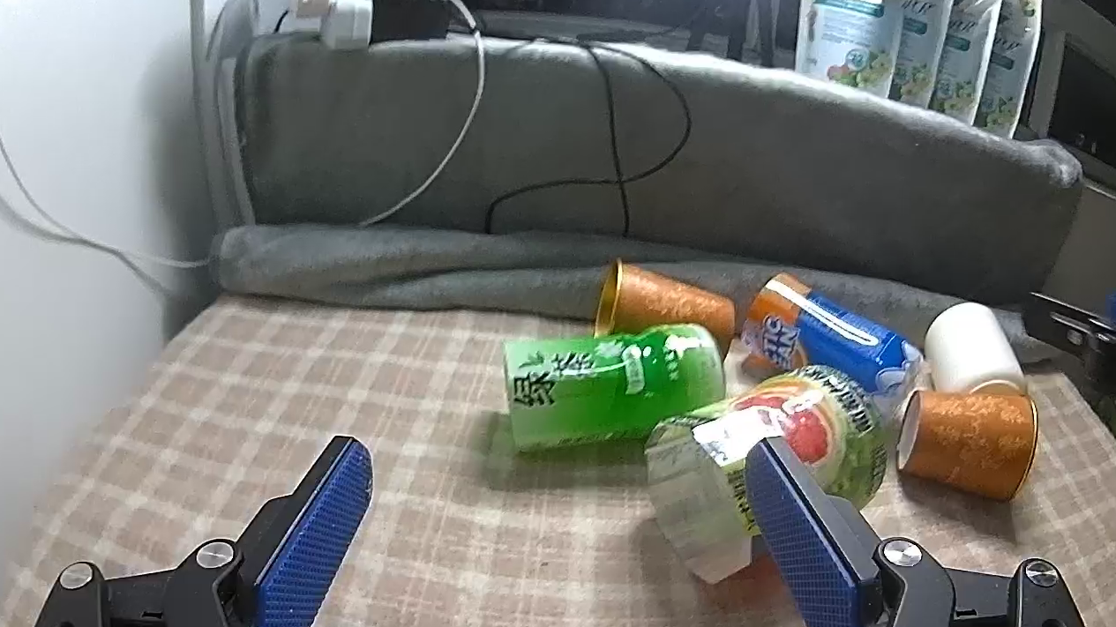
Prompt: Would the grey blanket roll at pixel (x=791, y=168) need a longer hook than the green cup to pull it in to the camera?
Response: Yes

Prompt: If the green cup were shoved sideways into the grey blanket roll, which side of the green cup would take the hit, right or left, as the camera sees it?
Response: Right

Prompt: In a mirror-image copy of this picture, where would the grey blanket roll be relative to the green cup: left or right?
Response: Left

Prompt: To make 'the grey blanket roll is ___ the camera than the green cup' false, which would you put in the blank, farther from or closer to?
Response: Closer to

